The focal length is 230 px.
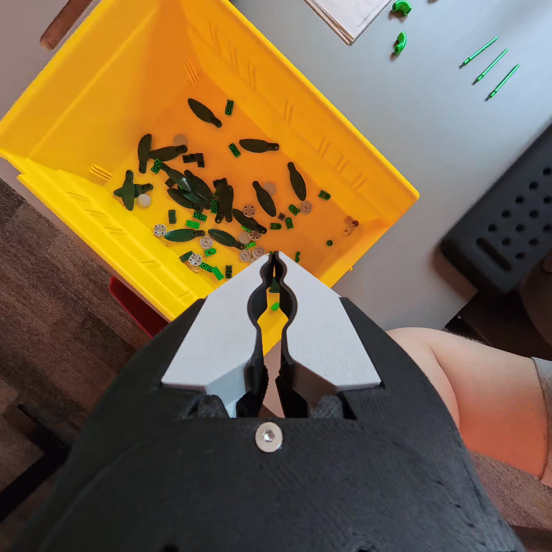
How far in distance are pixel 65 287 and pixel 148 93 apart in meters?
1.116

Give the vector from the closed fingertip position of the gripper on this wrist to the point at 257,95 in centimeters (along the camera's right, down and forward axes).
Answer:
(-1.8, -16.7, 8.0)

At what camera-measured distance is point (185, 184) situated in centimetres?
27.1

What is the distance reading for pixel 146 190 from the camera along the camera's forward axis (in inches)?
10.98

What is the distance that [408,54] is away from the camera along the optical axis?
0.902 ft

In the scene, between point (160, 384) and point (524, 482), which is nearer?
point (160, 384)

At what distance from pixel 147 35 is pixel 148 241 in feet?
0.614

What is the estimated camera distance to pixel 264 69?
0.199 m

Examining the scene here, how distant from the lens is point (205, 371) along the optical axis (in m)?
0.068

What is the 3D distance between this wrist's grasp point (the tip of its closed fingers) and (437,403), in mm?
112

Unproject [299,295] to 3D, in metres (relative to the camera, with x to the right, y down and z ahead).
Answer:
(0.010, 0.008, 0.098)

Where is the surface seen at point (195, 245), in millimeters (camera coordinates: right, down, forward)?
(-100, -38, 287)

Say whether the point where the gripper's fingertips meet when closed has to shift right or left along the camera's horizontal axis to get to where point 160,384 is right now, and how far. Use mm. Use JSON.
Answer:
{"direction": "left", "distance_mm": 32}

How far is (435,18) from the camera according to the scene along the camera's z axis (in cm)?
27.2

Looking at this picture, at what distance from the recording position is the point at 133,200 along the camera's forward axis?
27.9cm

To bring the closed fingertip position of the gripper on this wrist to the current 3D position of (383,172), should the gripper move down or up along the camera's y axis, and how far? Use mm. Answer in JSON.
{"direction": "up", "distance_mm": 71}

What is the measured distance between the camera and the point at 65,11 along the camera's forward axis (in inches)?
10.74

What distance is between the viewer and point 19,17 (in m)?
0.272

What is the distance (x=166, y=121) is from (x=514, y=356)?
1.511 feet

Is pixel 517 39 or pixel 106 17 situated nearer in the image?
pixel 106 17

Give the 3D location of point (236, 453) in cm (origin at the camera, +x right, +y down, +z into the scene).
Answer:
(-0.8, 3.6, 4.8)

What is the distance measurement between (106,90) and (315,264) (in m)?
0.272

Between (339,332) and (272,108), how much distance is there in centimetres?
24.3

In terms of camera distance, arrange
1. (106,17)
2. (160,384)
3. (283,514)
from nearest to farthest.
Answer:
(283,514) → (160,384) → (106,17)

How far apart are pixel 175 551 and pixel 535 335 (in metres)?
0.562

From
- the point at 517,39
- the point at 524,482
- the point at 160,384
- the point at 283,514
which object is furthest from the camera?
the point at 524,482

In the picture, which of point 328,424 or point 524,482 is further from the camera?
point 524,482
